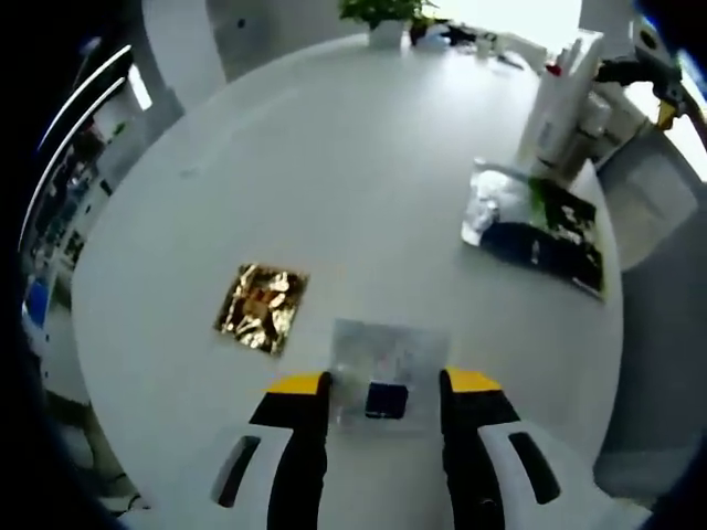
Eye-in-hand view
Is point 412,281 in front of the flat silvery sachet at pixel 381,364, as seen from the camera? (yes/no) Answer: no
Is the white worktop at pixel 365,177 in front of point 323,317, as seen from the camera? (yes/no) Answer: no
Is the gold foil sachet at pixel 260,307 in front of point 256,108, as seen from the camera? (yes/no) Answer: yes
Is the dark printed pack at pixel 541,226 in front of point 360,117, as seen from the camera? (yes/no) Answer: yes
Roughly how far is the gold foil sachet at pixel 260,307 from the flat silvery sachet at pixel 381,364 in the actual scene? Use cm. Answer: 9.9
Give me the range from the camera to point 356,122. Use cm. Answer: 26.1
